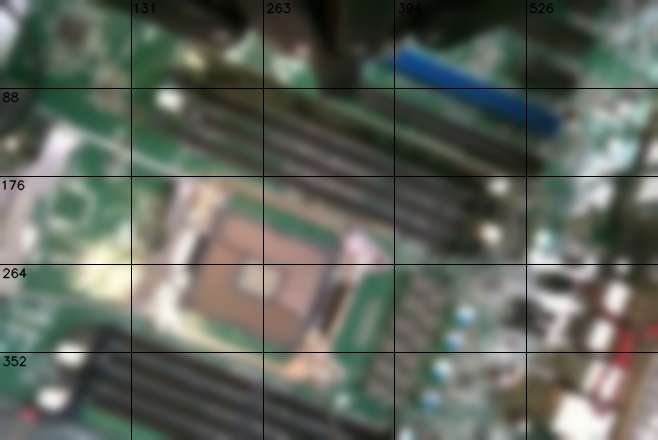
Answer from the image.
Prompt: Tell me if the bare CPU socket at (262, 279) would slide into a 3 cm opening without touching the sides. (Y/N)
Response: N

